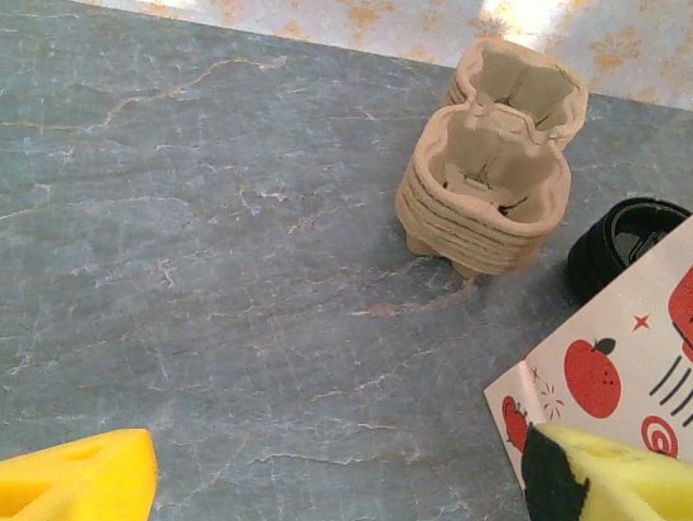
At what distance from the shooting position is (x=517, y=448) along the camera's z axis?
30.6 cm

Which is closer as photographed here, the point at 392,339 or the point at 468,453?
the point at 468,453

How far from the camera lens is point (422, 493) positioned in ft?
0.969

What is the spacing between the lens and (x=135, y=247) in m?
0.348

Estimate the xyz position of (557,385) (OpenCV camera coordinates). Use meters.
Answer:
(0.111, 0.066, 0.263)

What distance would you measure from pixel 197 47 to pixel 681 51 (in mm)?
526

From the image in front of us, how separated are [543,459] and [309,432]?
0.775 ft

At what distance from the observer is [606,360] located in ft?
0.742

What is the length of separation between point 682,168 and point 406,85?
0.301m

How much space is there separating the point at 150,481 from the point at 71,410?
230 mm

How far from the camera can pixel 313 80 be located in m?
0.490

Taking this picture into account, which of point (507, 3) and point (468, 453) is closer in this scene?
point (468, 453)

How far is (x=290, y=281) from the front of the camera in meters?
0.358

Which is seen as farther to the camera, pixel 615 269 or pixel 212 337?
pixel 615 269

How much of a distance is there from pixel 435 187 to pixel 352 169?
0.430ft

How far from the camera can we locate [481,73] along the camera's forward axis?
0.427 metres

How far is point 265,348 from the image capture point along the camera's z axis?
0.326 m

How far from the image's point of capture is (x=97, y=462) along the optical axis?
0.074 meters

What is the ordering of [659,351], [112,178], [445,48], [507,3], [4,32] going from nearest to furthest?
[659,351]
[112,178]
[4,32]
[507,3]
[445,48]

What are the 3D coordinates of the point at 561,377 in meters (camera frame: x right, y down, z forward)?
(0.111, 0.061, 0.259)

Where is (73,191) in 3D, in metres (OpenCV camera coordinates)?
(-0.205, -0.052, 0.363)

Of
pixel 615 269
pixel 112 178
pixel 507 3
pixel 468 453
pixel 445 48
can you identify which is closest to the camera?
pixel 468 453

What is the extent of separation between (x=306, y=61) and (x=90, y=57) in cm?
20.4
